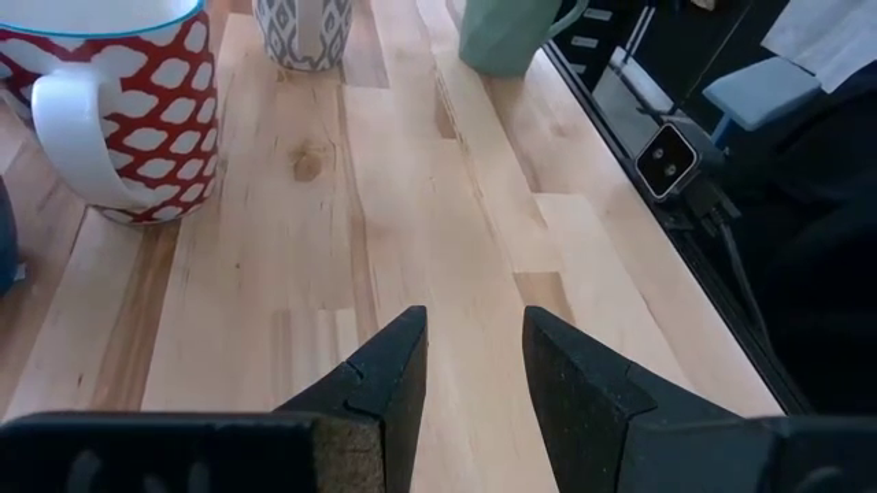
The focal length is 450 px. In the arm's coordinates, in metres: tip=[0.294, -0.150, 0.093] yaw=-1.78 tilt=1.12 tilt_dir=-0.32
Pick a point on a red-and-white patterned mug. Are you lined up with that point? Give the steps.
Red-and-white patterned mug: at (107, 81)
Where the gripper would land if lowered straight down: (412, 464)
Gap right in the image ≈ -0.133 m
Gap up in the image ≈ 0.093 m
Image right, in the arm's axes = (cos(yaw), sin(yaw)) = (cos(-1.78), sin(-1.78)) = (-0.208, -0.978)
Image up, in the arm's axes = (-sin(yaw), cos(yaw)) = (0.978, -0.208)
Move = gap right × image right + gap up × image up = -0.133 × (-0.208, -0.978) + 0.093 × (0.978, -0.208) = (0.119, 0.111) m
New position = tip + move = (0.294, -0.150) + (0.119, 0.111) = (0.413, -0.039) m
Distance to move = √(0.119² + 0.111²) = 0.163 m
Lined up (within 0.02 m)? 0.163 ≥ 0.02, so no
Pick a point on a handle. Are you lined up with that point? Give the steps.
Handle: at (65, 97)
Where the gripper would land if lowered straight down: (412, 464)
Gap right in the image ≈ -0.137 m
Gap up in the image ≈ 0.075 m
Image right, in the arm's axes = (cos(yaw), sin(yaw)) = (cos(-1.78), sin(-1.78)) = (-0.208, -0.978)
Image up, in the arm's axes = (-sin(yaw), cos(yaw)) = (0.978, -0.208)
Move = gap right × image right + gap up × image up = -0.137 × (-0.208, -0.978) + 0.075 × (0.978, -0.208) = (0.102, 0.118) m
New position = tip + move = (0.294, -0.150) + (0.102, 0.118) = (0.396, -0.032) m
Distance to move = √(0.102² + 0.118²) = 0.156 m
Lined up (within 0.02 m)? 0.156 ≥ 0.02, so no
